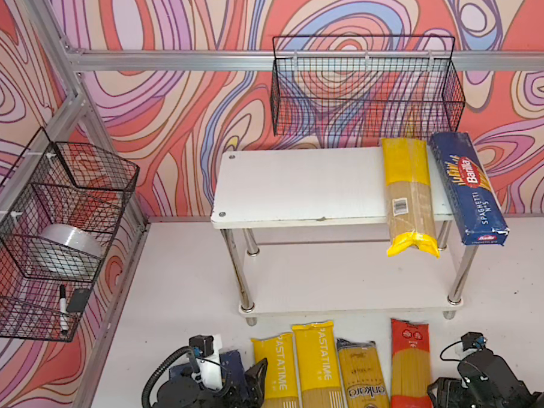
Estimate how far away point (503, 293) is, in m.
1.079
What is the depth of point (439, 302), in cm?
98.9
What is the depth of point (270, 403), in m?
0.878
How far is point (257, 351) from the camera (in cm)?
96.0
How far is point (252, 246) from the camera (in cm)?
105.5
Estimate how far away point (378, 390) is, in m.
0.897
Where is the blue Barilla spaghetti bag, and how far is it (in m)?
(483, 227), 0.689 m
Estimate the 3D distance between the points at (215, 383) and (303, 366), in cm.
26.4
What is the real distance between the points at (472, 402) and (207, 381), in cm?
42.5
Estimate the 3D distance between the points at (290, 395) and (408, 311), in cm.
31.3
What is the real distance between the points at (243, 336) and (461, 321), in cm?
50.4
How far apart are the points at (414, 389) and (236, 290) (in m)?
0.417
